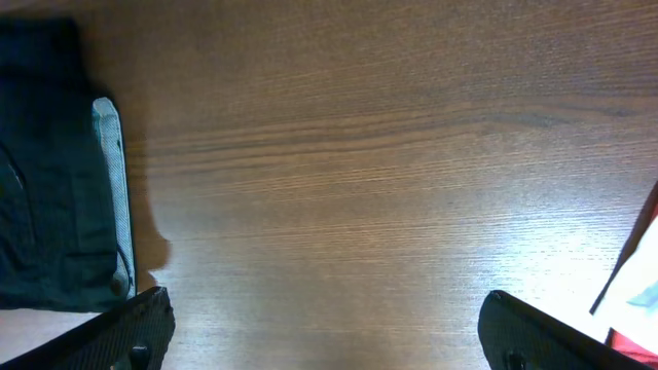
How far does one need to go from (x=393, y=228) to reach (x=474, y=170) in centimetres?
8.4

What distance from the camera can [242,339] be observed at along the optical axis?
361 mm

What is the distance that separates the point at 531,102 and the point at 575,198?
85 mm

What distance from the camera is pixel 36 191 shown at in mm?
341

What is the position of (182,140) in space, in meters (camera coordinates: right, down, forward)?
(-0.139, -0.042, 0.322)

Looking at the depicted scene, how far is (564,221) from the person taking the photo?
10.55 inches

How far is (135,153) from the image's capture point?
0.336 m

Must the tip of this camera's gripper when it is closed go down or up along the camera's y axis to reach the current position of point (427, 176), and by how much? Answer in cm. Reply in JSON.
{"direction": "up", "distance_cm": 4.1}

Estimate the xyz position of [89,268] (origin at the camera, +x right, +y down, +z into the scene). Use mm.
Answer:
(-251, 90, 351)

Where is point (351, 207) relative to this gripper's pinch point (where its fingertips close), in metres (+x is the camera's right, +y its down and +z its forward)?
(0.023, -0.014, 0.208)

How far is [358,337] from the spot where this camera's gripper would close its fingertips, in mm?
266

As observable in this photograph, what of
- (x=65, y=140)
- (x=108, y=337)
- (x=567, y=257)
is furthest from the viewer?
(x=65, y=140)

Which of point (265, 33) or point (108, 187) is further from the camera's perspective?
point (108, 187)

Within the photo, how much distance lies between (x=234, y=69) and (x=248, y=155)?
78mm

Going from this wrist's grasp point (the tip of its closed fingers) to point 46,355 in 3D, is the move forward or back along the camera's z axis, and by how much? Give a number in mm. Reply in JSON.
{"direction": "back", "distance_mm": 38}

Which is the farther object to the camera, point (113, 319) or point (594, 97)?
point (594, 97)

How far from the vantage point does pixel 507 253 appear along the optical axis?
0.283m

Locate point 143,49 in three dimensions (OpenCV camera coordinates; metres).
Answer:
(-0.171, -0.126, 0.311)

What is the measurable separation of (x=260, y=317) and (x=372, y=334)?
0.117m

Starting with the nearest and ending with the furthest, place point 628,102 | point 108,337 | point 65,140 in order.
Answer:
point 108,337 → point 628,102 → point 65,140

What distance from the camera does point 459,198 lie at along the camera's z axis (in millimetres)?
281

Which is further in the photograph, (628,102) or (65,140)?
(65,140)

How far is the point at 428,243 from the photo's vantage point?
0.295m

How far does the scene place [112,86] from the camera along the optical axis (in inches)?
12.82

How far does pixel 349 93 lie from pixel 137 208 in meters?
0.252

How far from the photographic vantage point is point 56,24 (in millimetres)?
319

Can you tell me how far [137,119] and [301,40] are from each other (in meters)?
0.182
